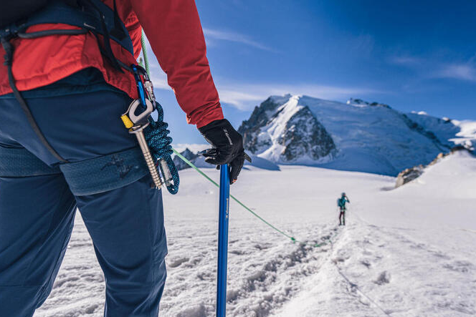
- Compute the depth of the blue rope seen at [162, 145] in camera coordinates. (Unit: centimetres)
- Depth: 86.7 centimetres.
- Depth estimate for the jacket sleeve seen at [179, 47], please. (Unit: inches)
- Approximately 32.8 inches.
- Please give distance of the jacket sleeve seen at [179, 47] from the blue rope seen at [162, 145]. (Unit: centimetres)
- Around 24.3 centimetres, point to point.
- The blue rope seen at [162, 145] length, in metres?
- I'd guess 0.236 metres.
